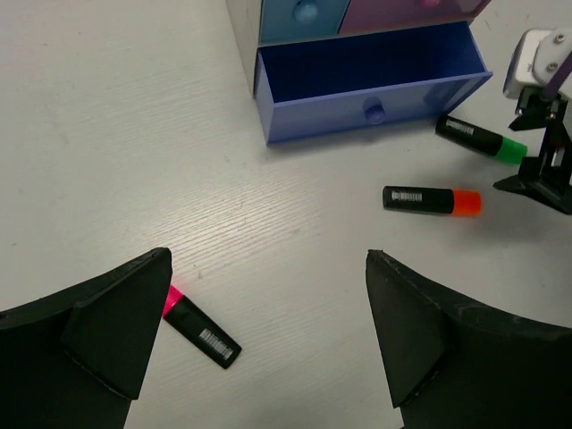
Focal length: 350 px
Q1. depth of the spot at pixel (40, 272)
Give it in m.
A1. Estimated at 0.317 metres.

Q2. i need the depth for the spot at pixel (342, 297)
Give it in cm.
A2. About 34.6 centimetres.

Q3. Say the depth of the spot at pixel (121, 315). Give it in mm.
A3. 105 millimetres or so.

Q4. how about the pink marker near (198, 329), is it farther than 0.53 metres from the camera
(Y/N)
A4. N

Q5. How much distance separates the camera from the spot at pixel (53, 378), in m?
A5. Maybe 0.074 metres.

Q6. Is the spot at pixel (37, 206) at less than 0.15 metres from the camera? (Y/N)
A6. N

